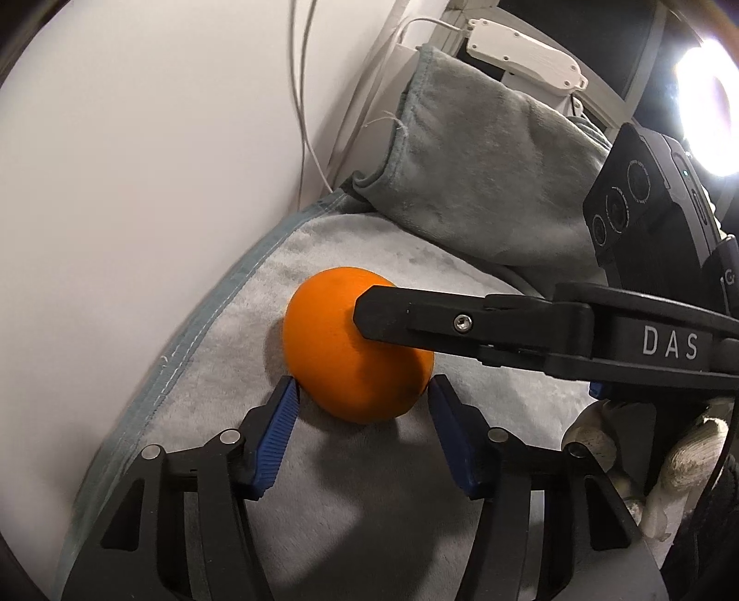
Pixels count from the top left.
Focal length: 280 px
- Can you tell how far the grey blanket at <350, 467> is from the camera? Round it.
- about 11 cm
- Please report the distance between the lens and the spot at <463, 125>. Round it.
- about 23 cm
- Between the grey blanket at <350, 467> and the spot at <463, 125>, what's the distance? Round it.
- about 29 cm
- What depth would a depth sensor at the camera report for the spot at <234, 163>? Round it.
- about 11 cm
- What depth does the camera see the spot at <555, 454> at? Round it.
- about 6 cm
